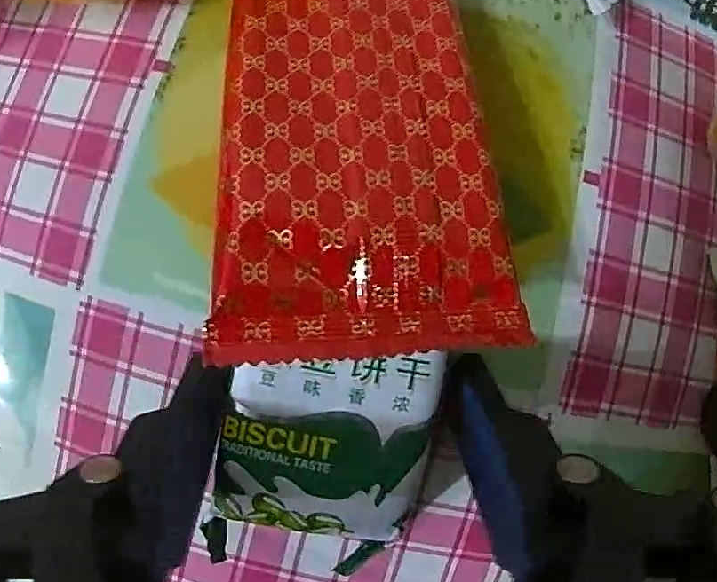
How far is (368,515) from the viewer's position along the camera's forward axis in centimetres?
10.1

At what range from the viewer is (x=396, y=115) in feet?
0.34

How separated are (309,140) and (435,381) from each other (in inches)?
2.07

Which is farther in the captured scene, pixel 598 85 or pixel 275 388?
pixel 598 85

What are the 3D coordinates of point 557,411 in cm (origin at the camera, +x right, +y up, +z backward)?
(5.0, -3.1, -13.0)

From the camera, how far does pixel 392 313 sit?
0.316 feet

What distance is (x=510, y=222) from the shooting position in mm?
131

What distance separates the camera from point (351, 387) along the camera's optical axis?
10.2 cm

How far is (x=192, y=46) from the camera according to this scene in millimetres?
126

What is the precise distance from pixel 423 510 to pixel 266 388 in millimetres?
54

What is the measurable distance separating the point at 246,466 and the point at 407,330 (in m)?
0.04

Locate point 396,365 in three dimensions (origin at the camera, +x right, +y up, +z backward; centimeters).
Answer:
(0.7, -1.4, -10.2)

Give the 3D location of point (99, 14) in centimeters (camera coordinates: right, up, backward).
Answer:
(-7.2, 7.5, -12.4)

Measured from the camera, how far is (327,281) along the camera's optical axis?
3.80 inches

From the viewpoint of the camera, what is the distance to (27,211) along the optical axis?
12.2 cm

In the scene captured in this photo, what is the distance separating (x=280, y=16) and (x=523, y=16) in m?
0.07

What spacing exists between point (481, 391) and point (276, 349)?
42 millimetres

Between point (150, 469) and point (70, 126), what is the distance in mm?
93

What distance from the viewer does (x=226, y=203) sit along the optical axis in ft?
0.32

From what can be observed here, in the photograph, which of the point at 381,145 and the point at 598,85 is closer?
the point at 381,145

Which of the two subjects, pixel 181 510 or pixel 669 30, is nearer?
pixel 181 510
